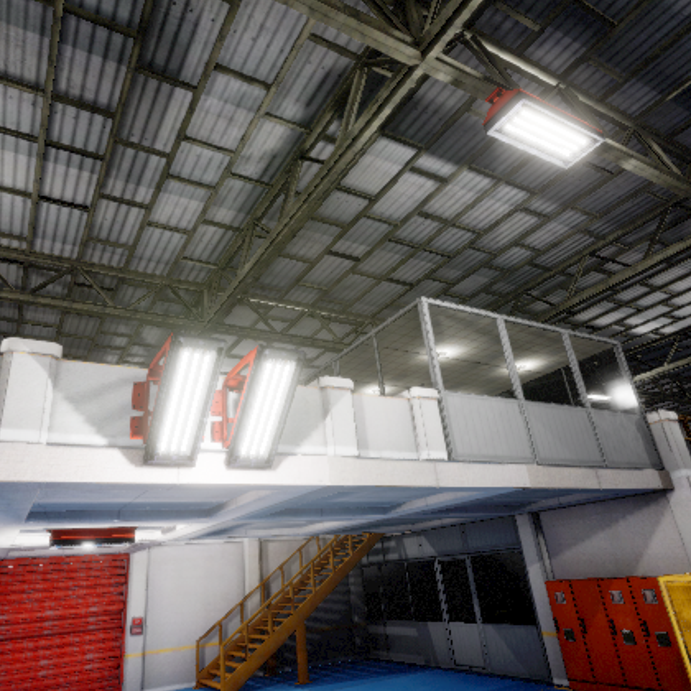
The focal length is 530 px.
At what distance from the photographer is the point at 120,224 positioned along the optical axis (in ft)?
32.4

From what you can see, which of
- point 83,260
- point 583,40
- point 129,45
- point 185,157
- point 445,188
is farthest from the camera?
point 83,260

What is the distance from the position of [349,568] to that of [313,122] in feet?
45.8

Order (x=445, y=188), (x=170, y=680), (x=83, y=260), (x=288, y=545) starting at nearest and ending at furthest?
(x=445, y=188) → (x=83, y=260) → (x=170, y=680) → (x=288, y=545)

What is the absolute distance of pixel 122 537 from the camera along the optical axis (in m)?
10.6

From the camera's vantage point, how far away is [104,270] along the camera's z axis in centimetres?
1093

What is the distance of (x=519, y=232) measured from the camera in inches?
465

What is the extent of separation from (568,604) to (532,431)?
5356 millimetres

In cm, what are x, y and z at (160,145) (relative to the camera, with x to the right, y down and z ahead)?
(-301, -323, 821)

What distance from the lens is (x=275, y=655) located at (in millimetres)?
16886

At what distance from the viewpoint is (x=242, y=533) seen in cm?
1376

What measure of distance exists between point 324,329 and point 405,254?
13.5 ft

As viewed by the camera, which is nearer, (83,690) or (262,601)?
(83,690)

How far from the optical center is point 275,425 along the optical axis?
21.3ft

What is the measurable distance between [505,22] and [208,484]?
7.12 meters

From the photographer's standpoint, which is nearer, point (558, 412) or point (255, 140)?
point (255, 140)

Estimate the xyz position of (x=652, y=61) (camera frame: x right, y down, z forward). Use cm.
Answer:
(442, -413, 797)

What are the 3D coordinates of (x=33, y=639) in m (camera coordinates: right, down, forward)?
(-8.58, 8.05, 13.91)

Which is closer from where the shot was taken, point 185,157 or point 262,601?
point 185,157

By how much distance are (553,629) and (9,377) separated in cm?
1325

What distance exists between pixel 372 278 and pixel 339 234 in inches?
86.5

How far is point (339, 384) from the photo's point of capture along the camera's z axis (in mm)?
7839

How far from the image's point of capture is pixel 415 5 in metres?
6.43
